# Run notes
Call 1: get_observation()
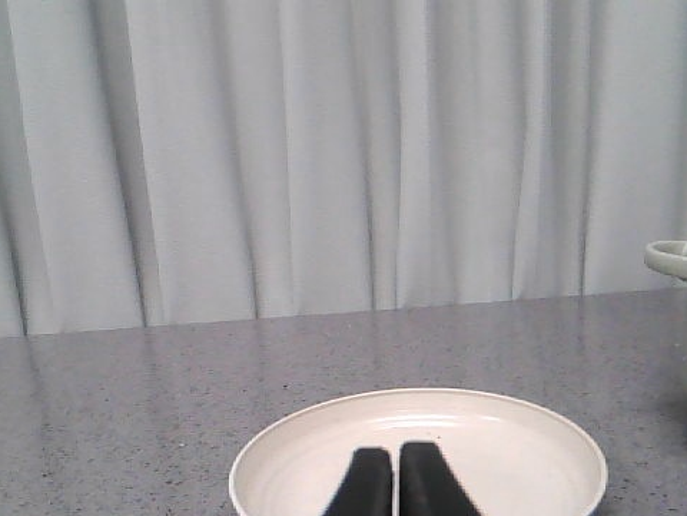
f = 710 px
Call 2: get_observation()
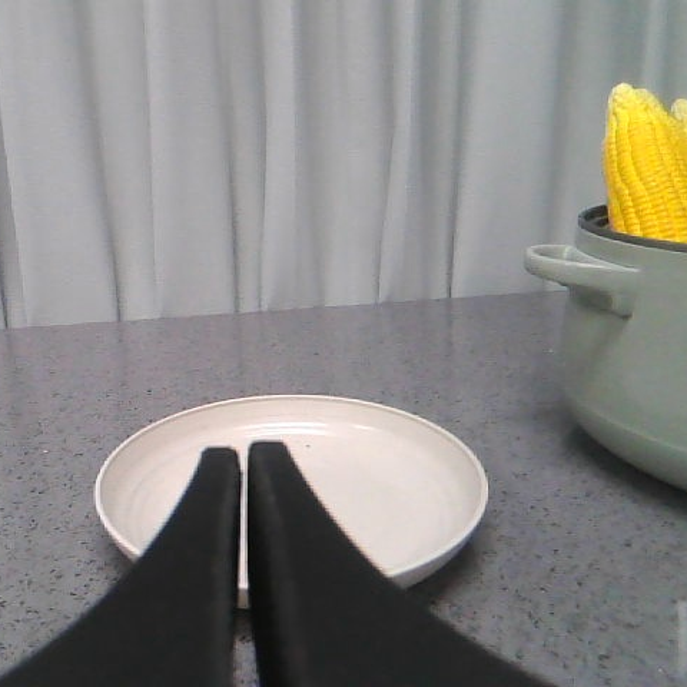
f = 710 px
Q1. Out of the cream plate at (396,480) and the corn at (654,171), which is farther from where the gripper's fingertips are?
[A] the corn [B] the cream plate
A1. A

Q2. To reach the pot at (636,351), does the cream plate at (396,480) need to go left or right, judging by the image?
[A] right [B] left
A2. A

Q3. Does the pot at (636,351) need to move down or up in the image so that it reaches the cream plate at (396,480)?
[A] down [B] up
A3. A

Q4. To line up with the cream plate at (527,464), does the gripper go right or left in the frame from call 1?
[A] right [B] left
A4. A

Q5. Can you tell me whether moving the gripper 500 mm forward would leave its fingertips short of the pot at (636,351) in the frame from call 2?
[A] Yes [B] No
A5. B

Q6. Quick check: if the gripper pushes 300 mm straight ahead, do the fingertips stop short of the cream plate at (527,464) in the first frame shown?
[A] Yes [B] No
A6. B

